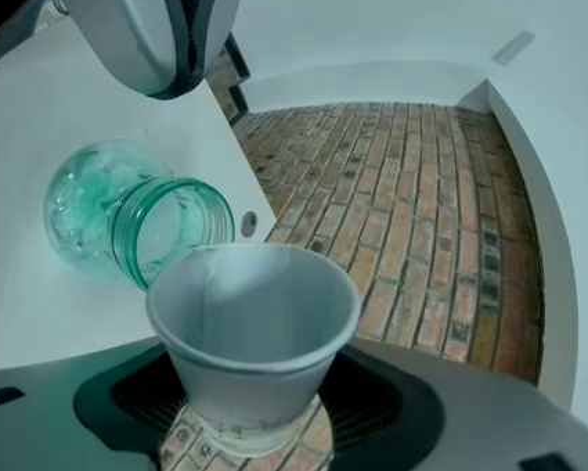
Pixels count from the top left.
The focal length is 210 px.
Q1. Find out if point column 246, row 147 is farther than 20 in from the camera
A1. Yes.

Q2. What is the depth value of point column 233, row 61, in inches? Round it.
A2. 45 in.

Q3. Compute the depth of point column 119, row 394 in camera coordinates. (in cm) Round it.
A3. 4 cm.

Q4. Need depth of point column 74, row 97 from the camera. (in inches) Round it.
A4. 6 in.

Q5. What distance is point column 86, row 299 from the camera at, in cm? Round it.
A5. 20 cm.

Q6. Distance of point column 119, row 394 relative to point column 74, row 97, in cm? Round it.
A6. 32 cm.

